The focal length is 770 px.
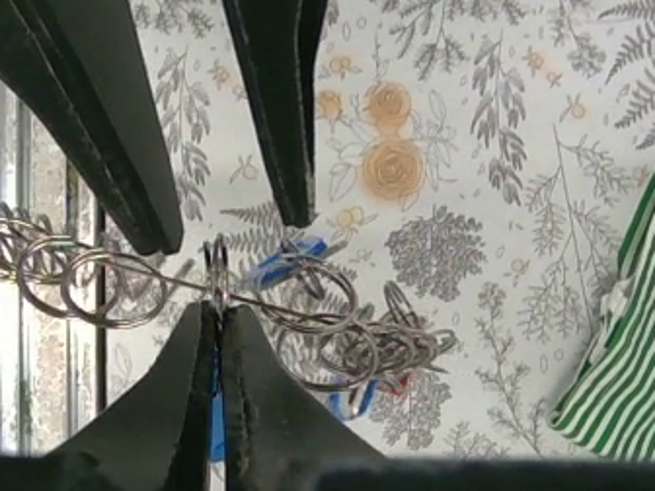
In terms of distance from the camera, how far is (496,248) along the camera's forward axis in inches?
19.79

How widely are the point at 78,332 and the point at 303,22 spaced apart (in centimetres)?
36.2

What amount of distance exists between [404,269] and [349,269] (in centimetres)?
3.5

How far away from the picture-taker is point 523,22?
1.661 feet

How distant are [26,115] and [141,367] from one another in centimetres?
17.3

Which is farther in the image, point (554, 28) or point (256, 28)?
point (554, 28)

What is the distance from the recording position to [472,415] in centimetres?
50.0

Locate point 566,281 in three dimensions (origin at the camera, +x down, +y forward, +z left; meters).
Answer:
(0.022, 0.510, -0.150)

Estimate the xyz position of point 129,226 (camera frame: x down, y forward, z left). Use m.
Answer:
(-0.003, 0.138, 0.037)

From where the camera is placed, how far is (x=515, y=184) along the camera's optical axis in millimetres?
505

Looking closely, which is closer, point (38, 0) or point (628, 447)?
point (38, 0)

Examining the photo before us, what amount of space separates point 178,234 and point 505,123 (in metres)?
0.39

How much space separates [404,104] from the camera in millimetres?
493

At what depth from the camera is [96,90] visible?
119mm

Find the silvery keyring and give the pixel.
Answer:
(84,277)

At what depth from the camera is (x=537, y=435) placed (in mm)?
507

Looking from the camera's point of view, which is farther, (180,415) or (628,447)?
(628,447)

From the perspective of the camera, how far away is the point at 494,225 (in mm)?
502
